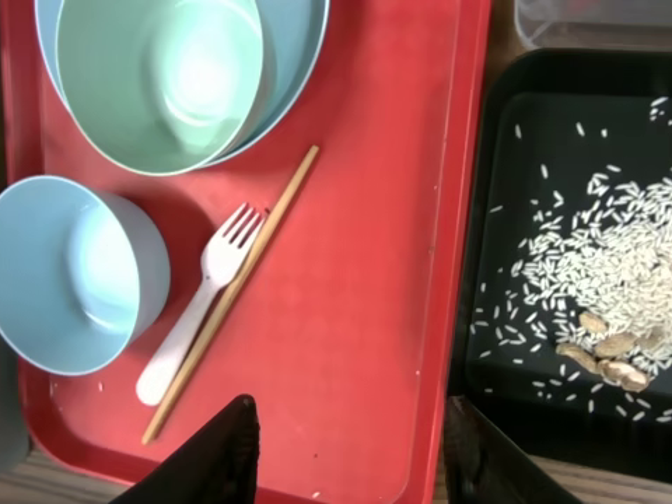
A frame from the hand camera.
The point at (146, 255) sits 26.4 cm from the camera.
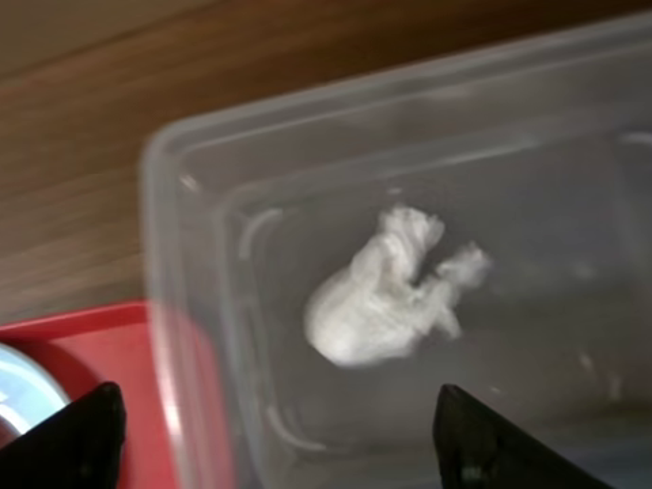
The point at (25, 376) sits 24.9 cm from the camera.
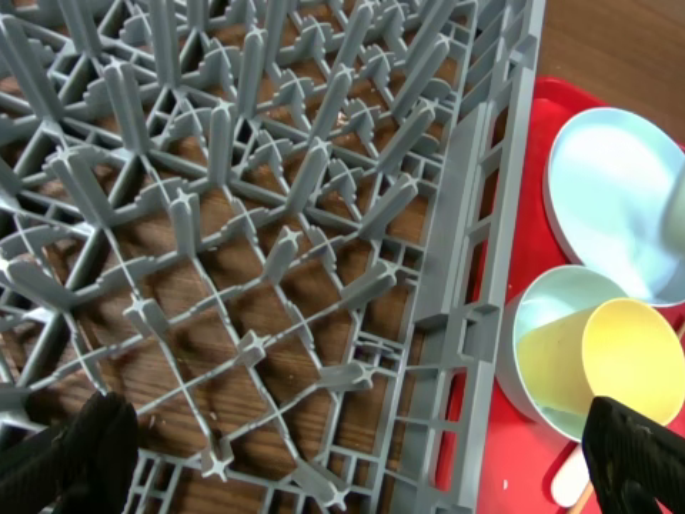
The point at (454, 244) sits 28.9 cm from the camera.
